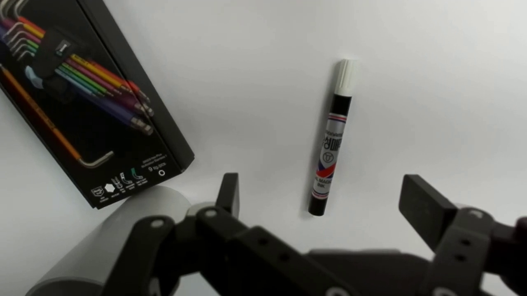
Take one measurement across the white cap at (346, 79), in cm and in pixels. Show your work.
Real size ≈ 2.8 cm
Edges: (343, 96), (350, 60)
Size in pixels = sqrt((350 - 343)^2 + (96 - 60)^2) = 37 px
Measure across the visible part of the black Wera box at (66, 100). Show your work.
Real size ≈ 10.0 cm
Edges: (28, 123), (136, 59)
Size in pixels = sqrt((136 - 28)^2 + (123 - 59)^2) = 126 px
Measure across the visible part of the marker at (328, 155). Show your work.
Real size ≈ 14.3 cm
Edges: (315, 215), (350, 60)
Size in pixels = sqrt((350 - 315)^2 + (215 - 60)^2) = 159 px
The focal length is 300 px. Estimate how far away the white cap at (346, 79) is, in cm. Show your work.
Distance = focal length * real size / size in pixels = 300 * 2.8 / 37 = 22.7 cm
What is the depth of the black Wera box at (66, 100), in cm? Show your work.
Distance = focal length * real size / size in pixels = 300 * 10.0 / 126 = 23.8 cm
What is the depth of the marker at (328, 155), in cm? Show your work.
Distance = focal length * real size / size in pixels = 300 * 14.3 / 159 = 27.0 cm
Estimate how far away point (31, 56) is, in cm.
22.3
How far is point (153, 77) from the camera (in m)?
0.26
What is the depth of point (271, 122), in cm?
26.8
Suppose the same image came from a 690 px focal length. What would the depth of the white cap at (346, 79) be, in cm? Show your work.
Distance = focal length * real size / size in pixels = 690 * 2.8 / 37 = 52.2 cm
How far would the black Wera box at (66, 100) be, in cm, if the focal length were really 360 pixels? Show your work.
Distance = focal length * real size / size in pixels = 360 * 10.0 / 126 = 28.6 cm
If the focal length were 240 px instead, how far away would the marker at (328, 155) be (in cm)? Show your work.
Distance = focal length * real size / size in pixels = 240 * 14.3 / 159 = 21.6 cm
